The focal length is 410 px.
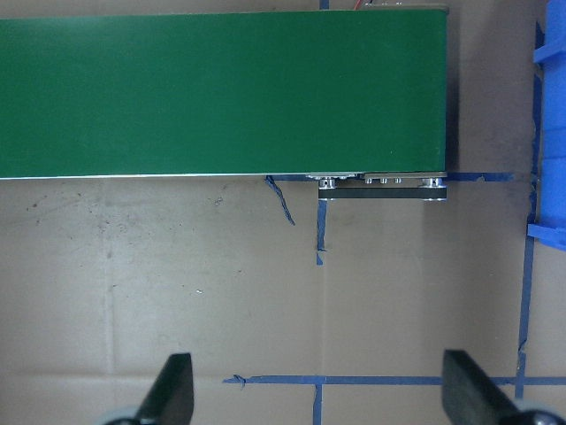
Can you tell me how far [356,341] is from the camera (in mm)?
479

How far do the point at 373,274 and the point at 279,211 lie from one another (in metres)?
0.131

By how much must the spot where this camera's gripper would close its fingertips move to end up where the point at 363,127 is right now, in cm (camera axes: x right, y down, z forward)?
(6.1, -13.9, 23.0)

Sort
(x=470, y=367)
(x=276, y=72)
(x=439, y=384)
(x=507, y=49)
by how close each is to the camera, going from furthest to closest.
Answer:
(x=439, y=384) → (x=507, y=49) → (x=276, y=72) → (x=470, y=367)

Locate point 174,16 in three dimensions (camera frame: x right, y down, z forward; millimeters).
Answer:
(-107, -181, 383)

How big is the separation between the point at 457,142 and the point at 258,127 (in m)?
0.228

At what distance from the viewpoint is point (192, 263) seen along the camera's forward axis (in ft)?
1.555

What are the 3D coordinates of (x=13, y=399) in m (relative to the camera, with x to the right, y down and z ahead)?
(-0.333, 0.230, 0.491)

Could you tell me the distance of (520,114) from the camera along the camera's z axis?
0.454 metres

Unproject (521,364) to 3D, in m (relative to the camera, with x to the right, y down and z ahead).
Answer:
(0.275, 0.182, 0.480)

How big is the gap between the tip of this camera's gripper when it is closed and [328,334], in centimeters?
33.3

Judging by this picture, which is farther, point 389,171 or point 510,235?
point 510,235

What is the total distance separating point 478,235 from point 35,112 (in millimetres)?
482

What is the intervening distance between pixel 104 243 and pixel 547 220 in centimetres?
49.7

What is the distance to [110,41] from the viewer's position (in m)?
0.386

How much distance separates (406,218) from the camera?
46.6 cm

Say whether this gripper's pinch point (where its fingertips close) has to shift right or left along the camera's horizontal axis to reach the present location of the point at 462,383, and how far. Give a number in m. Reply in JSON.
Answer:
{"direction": "right", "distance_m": 0.044}

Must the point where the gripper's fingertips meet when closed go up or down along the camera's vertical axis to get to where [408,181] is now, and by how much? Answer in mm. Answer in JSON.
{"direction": "up", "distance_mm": 87}

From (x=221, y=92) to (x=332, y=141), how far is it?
0.377 ft

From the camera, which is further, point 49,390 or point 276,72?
point 49,390

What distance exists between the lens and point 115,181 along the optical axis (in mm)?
467

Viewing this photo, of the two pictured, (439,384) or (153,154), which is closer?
(153,154)

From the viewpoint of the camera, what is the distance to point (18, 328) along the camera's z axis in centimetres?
48.3

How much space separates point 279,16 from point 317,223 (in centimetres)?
21.9

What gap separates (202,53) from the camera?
1.267 feet

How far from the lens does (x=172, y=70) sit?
38.8 cm

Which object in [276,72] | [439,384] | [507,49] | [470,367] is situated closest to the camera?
[470,367]
